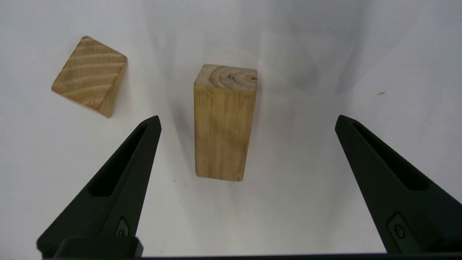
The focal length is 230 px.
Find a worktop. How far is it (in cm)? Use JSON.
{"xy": [306, 180], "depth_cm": 17.8}
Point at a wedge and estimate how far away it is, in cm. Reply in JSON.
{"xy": [89, 75], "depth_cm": 12.4}
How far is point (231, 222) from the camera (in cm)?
21.7
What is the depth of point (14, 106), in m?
0.157
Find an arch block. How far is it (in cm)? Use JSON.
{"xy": [223, 123], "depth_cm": 11.5}
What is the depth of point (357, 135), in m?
0.103
